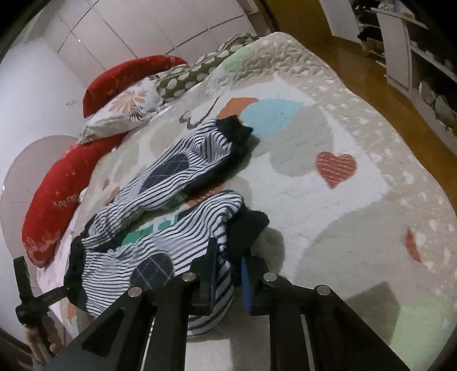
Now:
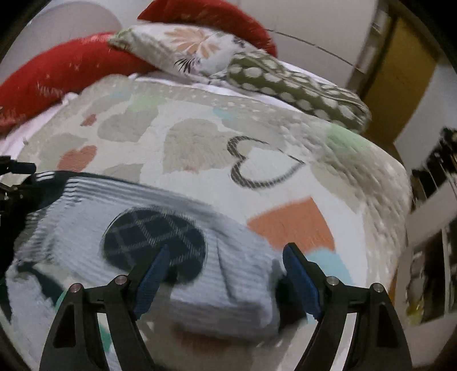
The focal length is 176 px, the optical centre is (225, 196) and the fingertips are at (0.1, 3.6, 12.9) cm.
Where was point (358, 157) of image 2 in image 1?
[246, 58]
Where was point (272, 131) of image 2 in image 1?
[202, 97]
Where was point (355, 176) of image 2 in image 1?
[256, 67]
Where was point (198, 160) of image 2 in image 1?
[170, 139]
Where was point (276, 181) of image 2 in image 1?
[210, 110]
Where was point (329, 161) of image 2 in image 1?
[238, 78]
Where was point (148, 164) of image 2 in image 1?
[147, 162]
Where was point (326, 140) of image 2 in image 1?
[226, 71]
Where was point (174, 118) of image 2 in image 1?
[149, 138]
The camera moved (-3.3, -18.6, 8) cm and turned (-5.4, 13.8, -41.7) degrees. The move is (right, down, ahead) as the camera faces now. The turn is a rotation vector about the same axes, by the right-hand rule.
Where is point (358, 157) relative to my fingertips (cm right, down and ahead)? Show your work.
In image 1: (246, 58)
Lens distortion: too large to triangulate
Depth ≈ 22.1 cm
Right of the camera ≈ 21.6 cm
Down from the camera ≈ -6.3 cm
From the fingertips = (right, down, depth) − fingertips = (21.6, -6.3, 22.1) − (0.1, 3.6, 12.9) = (21.5, -9.9, 9.2) cm
If I closed now, would that point be between the fingertips? no
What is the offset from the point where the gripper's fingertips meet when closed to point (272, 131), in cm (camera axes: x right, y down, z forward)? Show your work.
In image 1: (202, 97)
Lens distortion: too large to triangulate
Depth ≈ 30.4 cm
Right of the camera ≈ 8.7 cm
Down from the camera ≈ -12.3 cm
From the fingertips = (right, down, depth) − fingertips = (8.7, -12.3, 30.4) − (0.1, 3.6, 12.9) = (8.6, -15.9, 17.5) cm
If I closed now, would that point be between the fingertips? no
